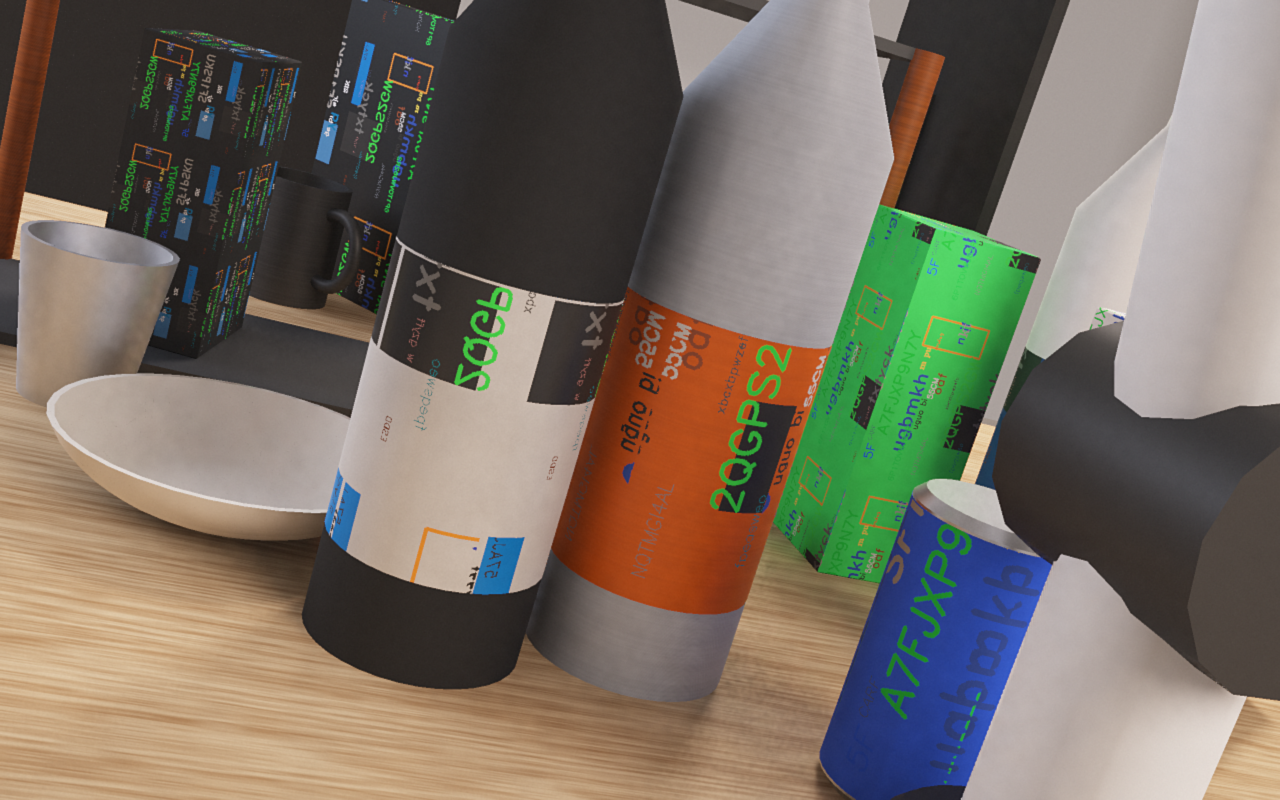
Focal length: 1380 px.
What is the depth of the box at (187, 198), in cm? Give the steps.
True size ≈ 17.9 cm
Edge pixels: (154, 347), (224, 39)
Size in pixels = √((224 - 154)² + (347 - 39)²) = 316 px
Depth = focal length · true size / size in pixels = 1380 · 17.9 / 316 = 78.2 cm
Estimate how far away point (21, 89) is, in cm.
85.2
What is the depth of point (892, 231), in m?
0.773
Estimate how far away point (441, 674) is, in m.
0.514
